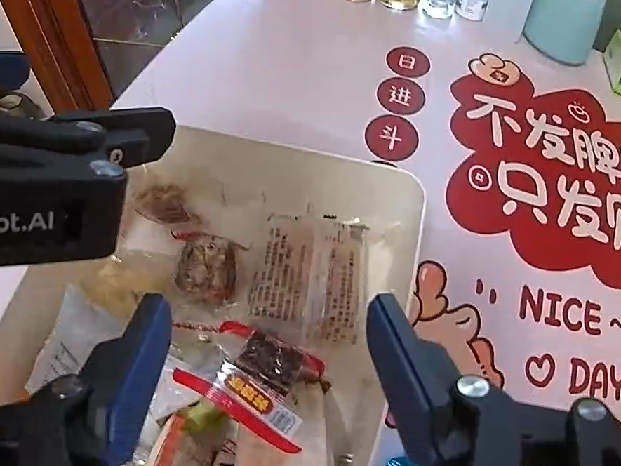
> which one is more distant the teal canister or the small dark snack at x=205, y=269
the teal canister
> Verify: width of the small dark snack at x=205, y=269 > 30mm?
yep
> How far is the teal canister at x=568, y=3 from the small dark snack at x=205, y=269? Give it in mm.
547mm
